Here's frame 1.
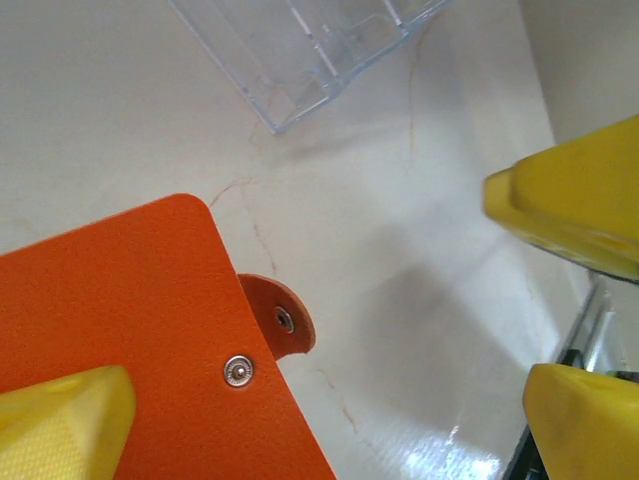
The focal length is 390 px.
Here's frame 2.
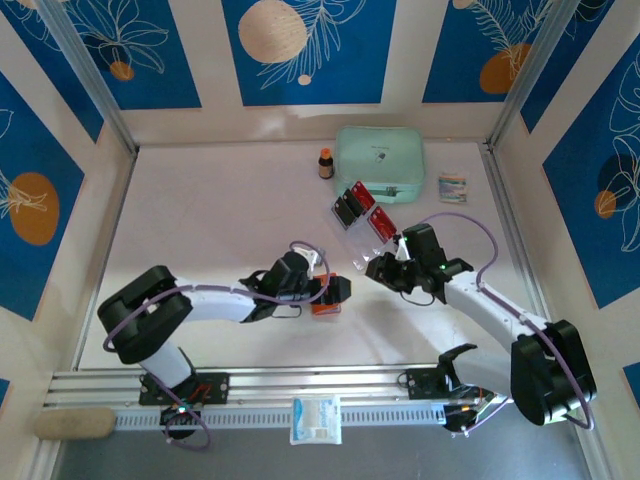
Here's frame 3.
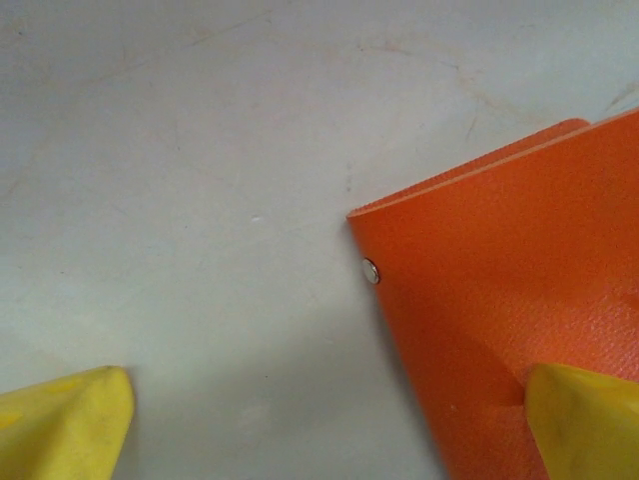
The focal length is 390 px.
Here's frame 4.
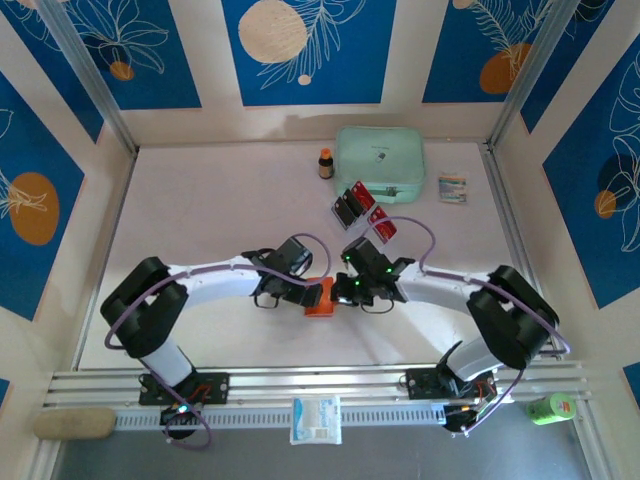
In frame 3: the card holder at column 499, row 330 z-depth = 8.9 cm
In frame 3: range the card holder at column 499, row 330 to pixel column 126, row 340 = 8.8 cm
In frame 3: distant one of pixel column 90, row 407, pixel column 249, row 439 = Pixel column 249, row 439
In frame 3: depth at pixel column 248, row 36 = 9.0 cm
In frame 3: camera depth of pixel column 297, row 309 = 9.9 cm
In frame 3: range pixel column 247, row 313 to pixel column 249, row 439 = 3.4 cm
